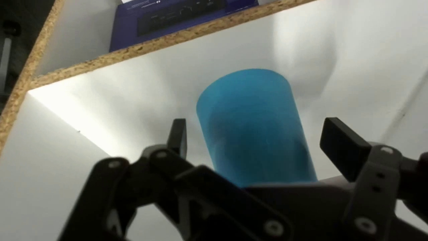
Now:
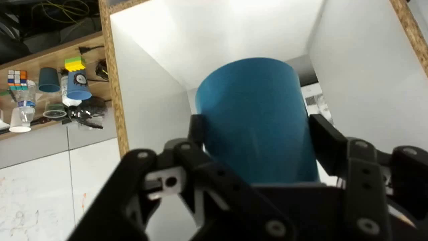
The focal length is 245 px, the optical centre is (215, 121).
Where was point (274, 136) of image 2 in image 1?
moved
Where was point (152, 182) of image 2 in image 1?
on the gripper
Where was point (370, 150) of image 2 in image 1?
on the gripper
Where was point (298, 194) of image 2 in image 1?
on the gripper
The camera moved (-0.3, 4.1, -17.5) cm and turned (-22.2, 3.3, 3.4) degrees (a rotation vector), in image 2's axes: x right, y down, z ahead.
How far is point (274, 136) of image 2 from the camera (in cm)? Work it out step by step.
Same point in image 1: it moved, so can't triangulate
Depth ≈ 13.4 cm
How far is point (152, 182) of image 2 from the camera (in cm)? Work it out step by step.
Same point in image 1: it moves with the camera, so can't triangulate
Depth ≈ 10.7 cm
